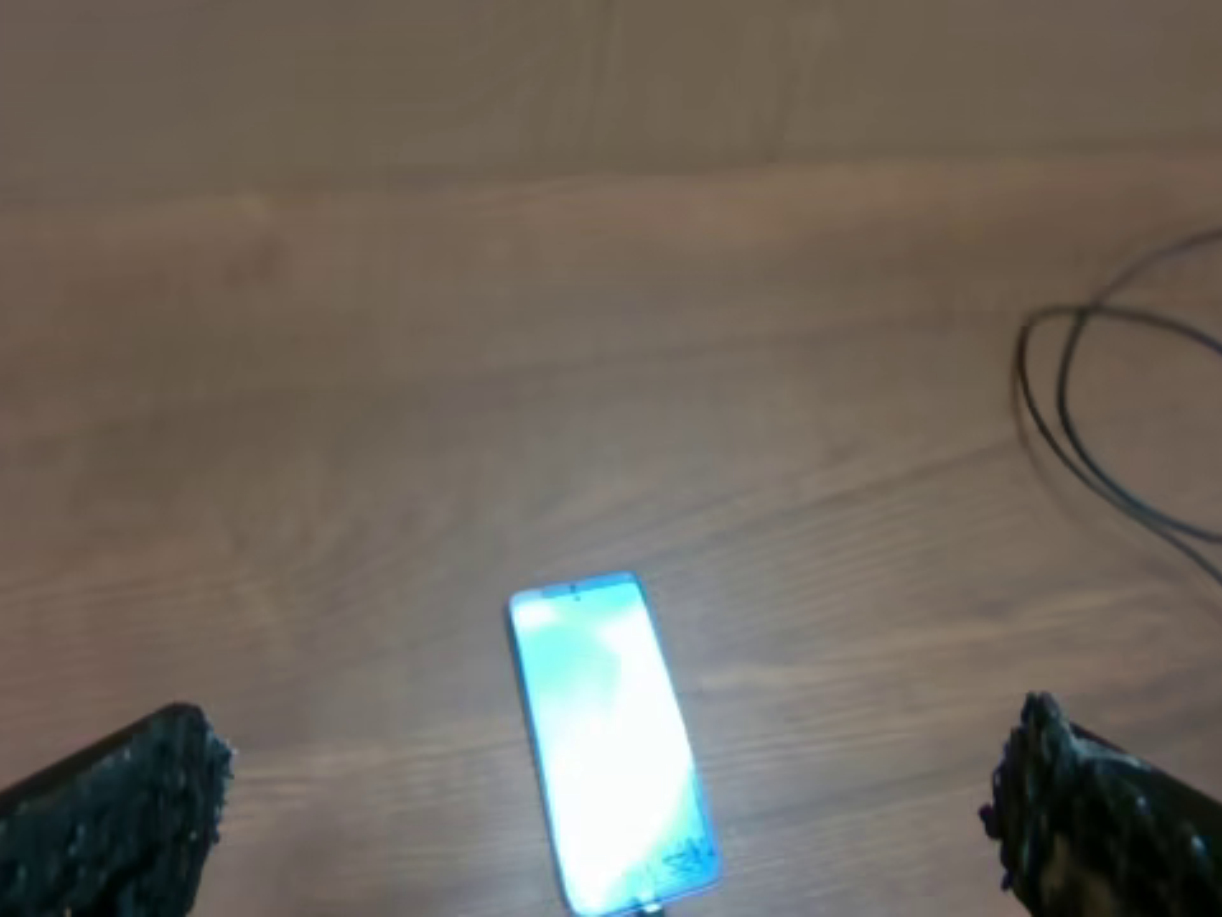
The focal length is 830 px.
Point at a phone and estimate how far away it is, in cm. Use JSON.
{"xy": [625, 798], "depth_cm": 40.7}
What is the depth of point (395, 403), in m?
0.502
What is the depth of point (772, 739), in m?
0.440
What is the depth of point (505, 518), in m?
0.477
